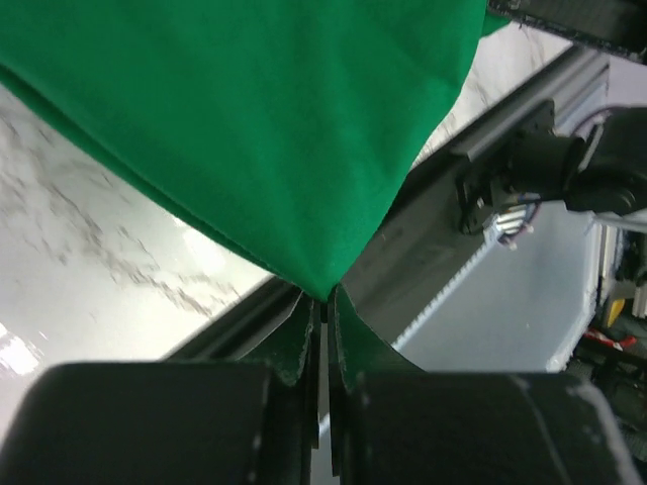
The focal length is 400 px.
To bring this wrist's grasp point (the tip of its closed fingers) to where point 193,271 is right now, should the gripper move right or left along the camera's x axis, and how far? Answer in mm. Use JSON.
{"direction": "left", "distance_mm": 74}

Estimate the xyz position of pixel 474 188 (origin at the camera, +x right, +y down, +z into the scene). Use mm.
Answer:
(143, -55, 388)

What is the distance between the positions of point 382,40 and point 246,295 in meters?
0.17

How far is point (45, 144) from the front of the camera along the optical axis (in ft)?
0.54

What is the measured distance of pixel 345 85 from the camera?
19.9cm

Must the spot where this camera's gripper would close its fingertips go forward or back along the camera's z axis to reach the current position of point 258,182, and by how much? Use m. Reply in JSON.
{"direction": "forward", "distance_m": 0.033}

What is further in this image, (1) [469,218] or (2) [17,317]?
(1) [469,218]

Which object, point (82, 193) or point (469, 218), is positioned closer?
point (82, 193)

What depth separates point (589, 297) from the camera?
0.82 meters

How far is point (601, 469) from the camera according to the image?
0.094 feet

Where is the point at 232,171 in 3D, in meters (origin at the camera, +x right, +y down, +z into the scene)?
(-0.043, -0.033, 0.178)

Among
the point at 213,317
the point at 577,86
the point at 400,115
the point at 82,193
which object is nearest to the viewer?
the point at 82,193

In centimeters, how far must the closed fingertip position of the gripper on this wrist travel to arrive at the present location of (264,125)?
8.9

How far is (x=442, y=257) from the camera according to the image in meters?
0.39

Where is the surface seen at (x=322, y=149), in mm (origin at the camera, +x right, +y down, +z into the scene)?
(-3, -46, 193)

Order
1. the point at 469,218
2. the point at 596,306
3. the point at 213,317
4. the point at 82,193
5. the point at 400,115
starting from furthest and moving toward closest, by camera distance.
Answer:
the point at 596,306, the point at 469,218, the point at 213,317, the point at 400,115, the point at 82,193

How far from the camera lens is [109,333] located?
20.0 cm

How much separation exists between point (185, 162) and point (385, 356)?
127 millimetres

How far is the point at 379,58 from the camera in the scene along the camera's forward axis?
7.97 inches

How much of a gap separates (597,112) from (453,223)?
14.39 inches

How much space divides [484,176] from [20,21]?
369mm

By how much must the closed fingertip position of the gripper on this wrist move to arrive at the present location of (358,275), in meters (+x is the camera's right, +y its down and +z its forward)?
(0.025, 0.006, 0.165)

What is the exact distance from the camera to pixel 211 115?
177 millimetres

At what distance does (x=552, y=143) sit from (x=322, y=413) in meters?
0.39

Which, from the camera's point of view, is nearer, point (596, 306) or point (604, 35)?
point (604, 35)

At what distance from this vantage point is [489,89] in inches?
15.13

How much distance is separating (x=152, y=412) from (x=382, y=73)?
20.3 centimetres
